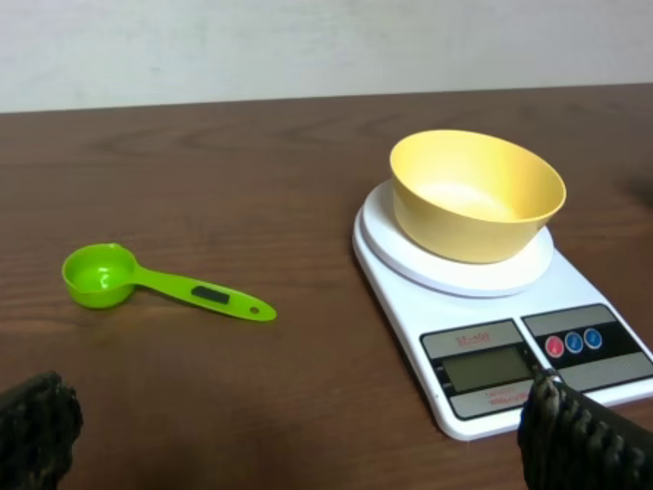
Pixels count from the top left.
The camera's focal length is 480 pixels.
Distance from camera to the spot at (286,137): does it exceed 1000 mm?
No

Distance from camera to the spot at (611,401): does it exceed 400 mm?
No

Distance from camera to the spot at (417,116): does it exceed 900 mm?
No

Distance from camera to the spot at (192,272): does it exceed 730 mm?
No

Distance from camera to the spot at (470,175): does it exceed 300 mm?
Yes

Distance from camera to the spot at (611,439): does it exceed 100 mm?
No

